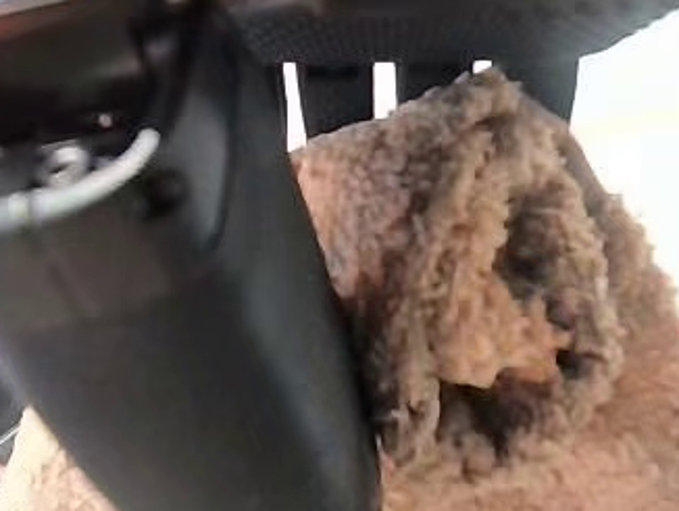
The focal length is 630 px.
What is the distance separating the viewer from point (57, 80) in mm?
62

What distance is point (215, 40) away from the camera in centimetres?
6.3

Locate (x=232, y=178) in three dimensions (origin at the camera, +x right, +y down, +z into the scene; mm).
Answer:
(-11, -8, 64)

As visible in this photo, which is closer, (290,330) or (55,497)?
(290,330)

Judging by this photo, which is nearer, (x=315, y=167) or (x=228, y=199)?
(x=228, y=199)

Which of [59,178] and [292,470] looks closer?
[59,178]

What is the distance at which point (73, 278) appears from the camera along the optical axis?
6.2 cm

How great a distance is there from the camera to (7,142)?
0.063 meters

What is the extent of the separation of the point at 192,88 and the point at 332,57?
0.021 metres

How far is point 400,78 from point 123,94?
3.8 cm

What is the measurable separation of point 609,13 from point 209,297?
0.169 feet

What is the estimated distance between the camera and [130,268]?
62 millimetres

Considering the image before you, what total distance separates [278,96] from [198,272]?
2.6 cm

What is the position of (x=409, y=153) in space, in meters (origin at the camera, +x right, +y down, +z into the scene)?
(0.009, -0.014, 0.083)

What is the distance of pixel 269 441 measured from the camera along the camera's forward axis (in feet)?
0.258

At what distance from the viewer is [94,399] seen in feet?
0.233

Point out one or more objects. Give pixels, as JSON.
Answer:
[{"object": "cloth", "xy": [519, 345]}]

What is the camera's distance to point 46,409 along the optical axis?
0.240ft
